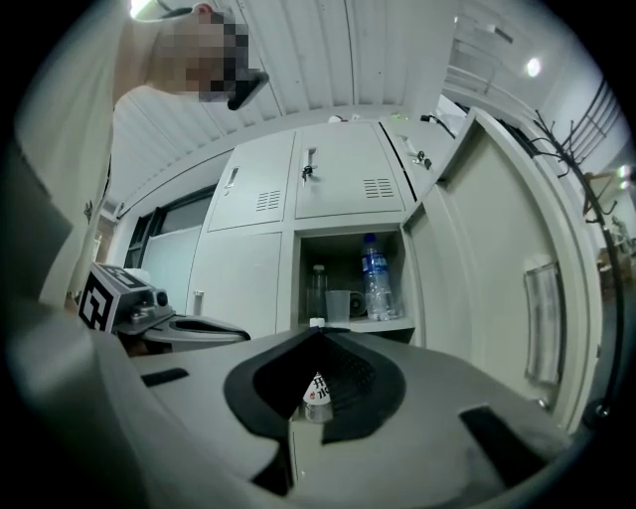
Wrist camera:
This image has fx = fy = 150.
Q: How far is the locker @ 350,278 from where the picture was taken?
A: 56.7 cm
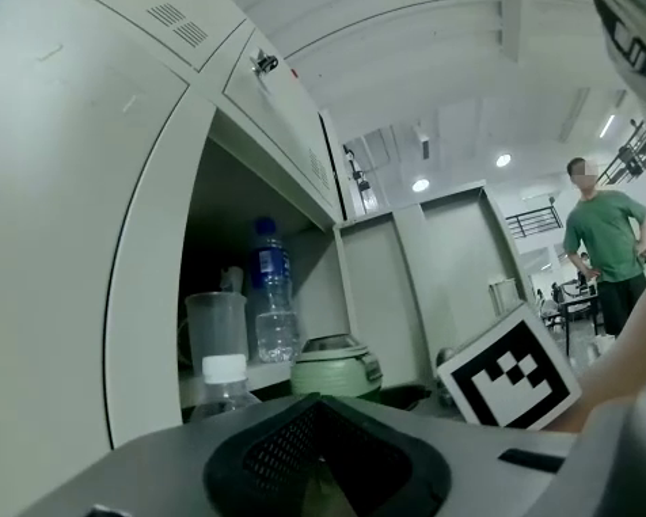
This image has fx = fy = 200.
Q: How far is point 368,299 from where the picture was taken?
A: 29.8 cm
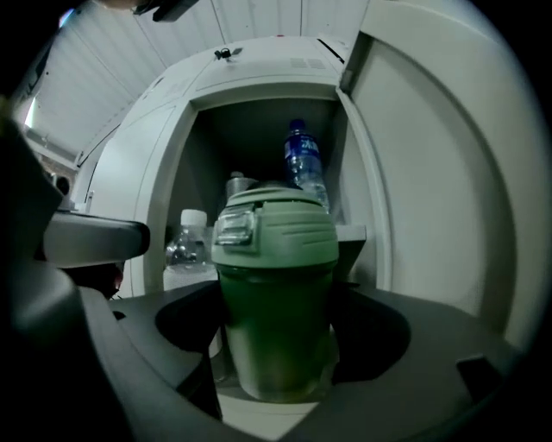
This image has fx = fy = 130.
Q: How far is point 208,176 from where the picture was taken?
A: 26.3 cm
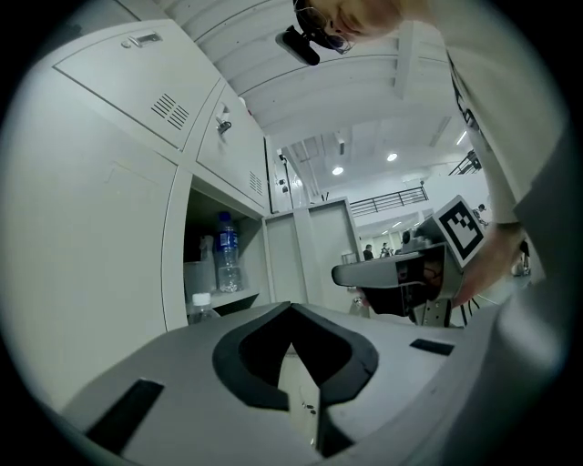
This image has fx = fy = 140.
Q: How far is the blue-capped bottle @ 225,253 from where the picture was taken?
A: 34.8 cm
